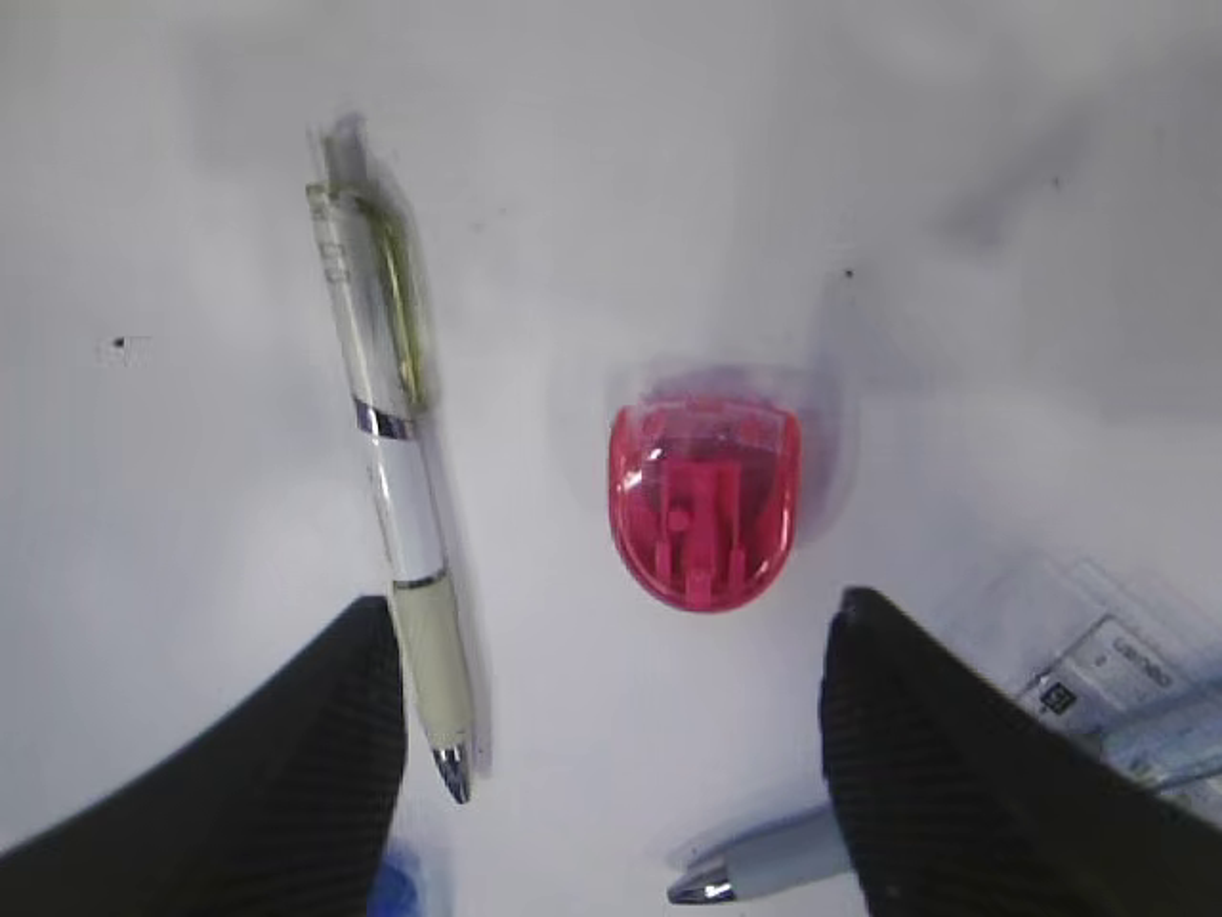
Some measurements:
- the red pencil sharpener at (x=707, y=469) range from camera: 177 mm
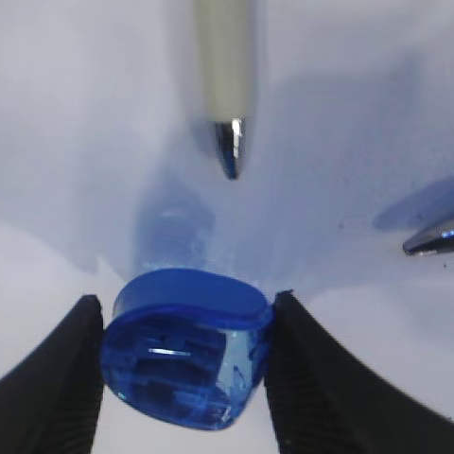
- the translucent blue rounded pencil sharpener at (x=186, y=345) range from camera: 107 mm
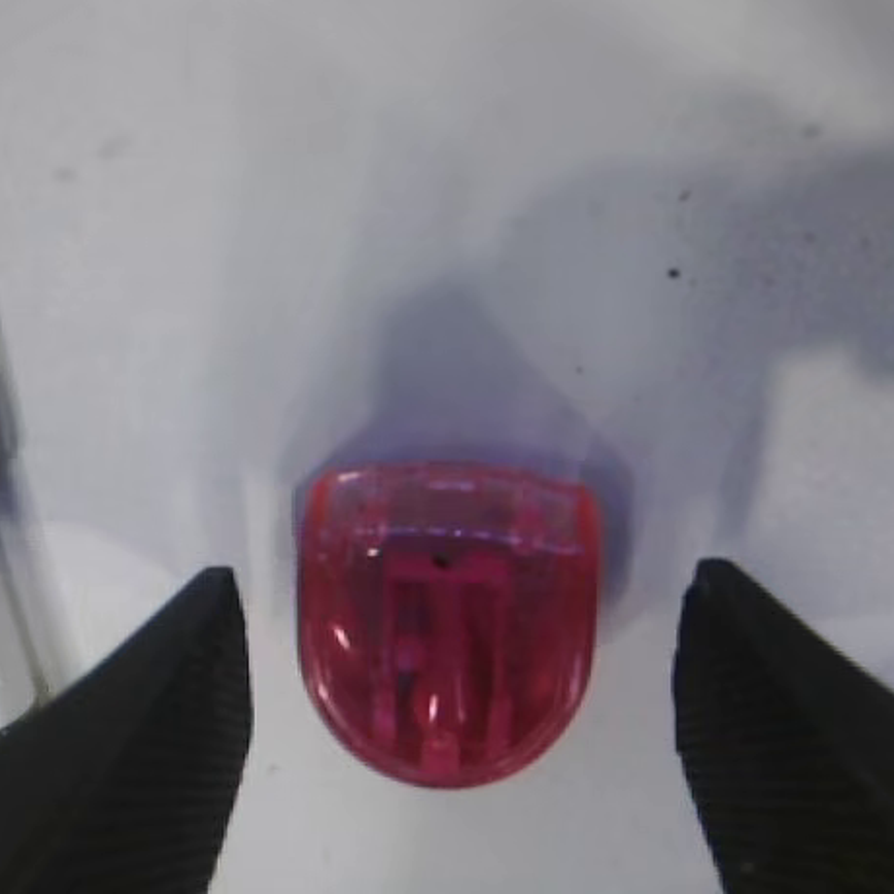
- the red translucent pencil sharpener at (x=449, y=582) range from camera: 115 mm
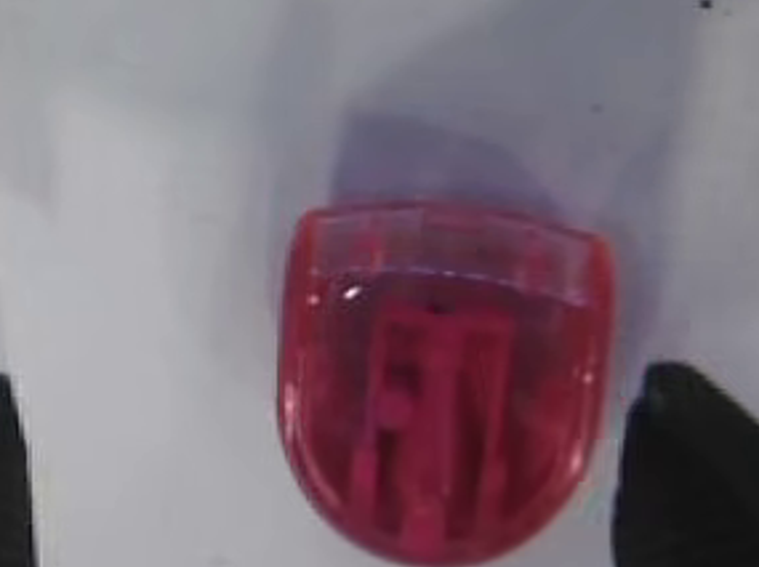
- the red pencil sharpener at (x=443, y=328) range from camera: 143 mm
